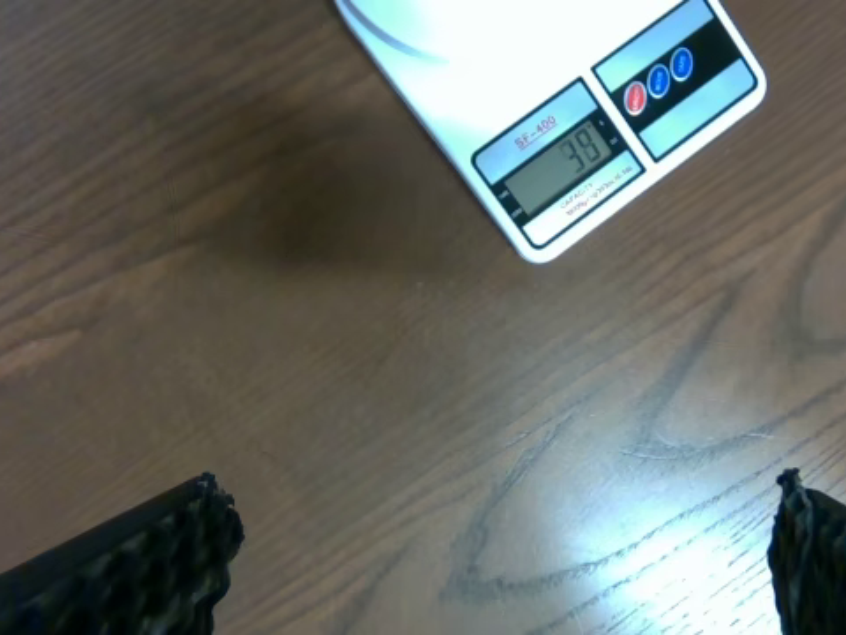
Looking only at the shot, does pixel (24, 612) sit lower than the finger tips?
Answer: Yep.
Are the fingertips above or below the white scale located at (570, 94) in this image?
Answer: In the image, the fingertips are below the white scale located at (570, 94).
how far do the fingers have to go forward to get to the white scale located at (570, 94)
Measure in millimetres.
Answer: 221 mm in the pointing direction.
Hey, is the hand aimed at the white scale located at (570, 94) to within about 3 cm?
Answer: Nope
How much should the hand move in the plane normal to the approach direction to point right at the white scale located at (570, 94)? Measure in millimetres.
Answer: Move the gripper 29 mm to the right and 48 mm up.
